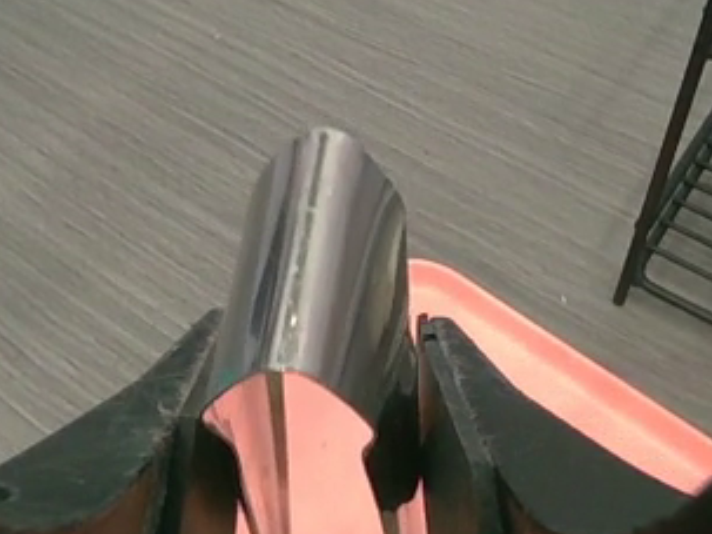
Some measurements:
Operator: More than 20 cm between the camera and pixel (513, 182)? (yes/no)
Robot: Yes
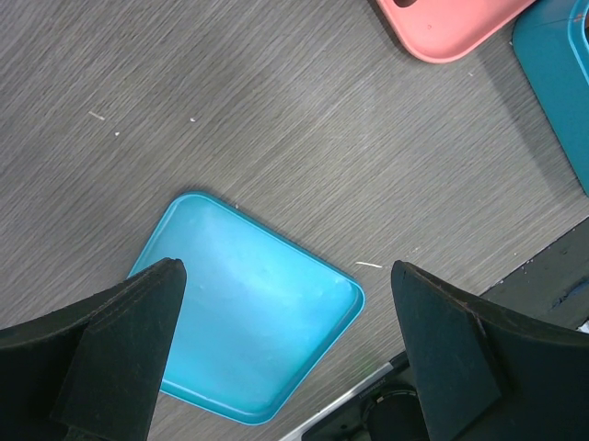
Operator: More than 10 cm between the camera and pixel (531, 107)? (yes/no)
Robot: Yes
